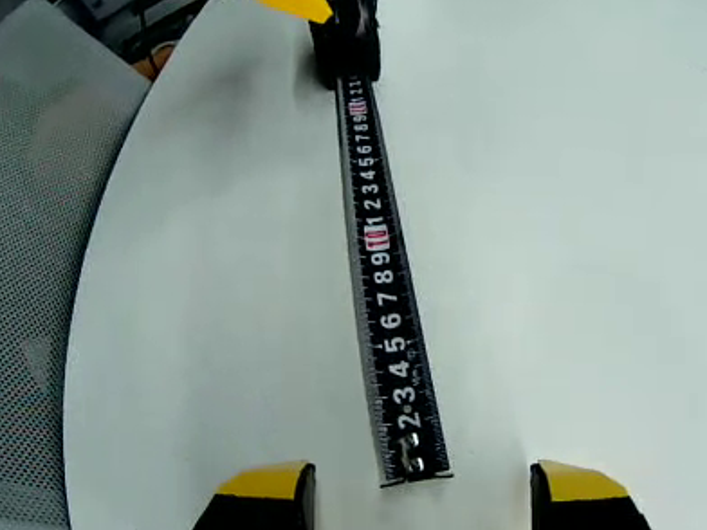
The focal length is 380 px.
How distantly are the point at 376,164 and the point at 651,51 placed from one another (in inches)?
11.56

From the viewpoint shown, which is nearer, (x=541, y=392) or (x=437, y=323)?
(x=541, y=392)

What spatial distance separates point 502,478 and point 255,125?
25.6cm

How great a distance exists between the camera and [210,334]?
0.591ft

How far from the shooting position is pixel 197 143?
26.1 cm

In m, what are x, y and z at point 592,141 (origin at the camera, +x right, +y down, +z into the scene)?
(0.139, -0.077, 0.188)

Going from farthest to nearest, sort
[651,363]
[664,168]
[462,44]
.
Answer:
[462,44]
[664,168]
[651,363]

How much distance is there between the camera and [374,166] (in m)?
0.193

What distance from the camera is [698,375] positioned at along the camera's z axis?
0.377ft

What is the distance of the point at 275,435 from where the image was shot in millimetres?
150

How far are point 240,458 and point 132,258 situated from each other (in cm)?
14.7

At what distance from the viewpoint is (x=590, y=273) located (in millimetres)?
152

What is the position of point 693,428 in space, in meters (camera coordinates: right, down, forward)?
(0.145, 0.070, 0.105)

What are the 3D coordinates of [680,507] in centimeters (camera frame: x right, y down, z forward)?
(13.4, 10.2, 9.1)

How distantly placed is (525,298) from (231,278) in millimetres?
144

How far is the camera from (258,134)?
0.807ft

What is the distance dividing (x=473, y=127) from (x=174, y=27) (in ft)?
3.781

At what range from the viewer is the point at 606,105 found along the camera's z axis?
201mm

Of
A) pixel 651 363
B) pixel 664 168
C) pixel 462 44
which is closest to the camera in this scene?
pixel 651 363

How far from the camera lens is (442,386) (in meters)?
0.145

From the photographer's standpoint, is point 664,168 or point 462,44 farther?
point 462,44

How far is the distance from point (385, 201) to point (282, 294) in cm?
6.6

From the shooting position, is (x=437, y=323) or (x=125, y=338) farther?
(x=125, y=338)
